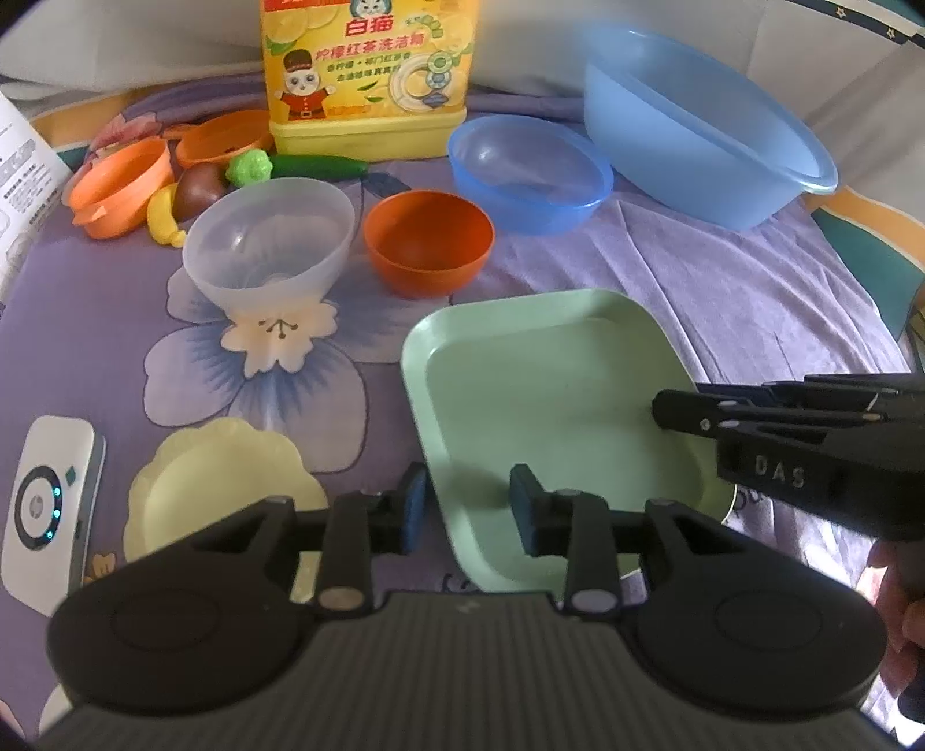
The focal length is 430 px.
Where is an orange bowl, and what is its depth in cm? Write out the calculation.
Position in the image: (429, 240)
Endpoints: (365, 244), (493, 244)
Apparent size = 493 - 365 = 128 px
Real size: about 6.5 cm
Depth = focal length * real size / apparent size = 430 * 6.5 / 128 = 21.8 cm
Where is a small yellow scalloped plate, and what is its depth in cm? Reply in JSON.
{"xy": [226, 486], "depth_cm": 15.8}
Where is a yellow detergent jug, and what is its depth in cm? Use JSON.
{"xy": [367, 75], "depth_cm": 23.1}
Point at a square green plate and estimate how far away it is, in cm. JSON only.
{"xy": [555, 399], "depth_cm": 20.1}
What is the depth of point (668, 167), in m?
0.272
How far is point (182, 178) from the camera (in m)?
0.236
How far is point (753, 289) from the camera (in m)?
0.272
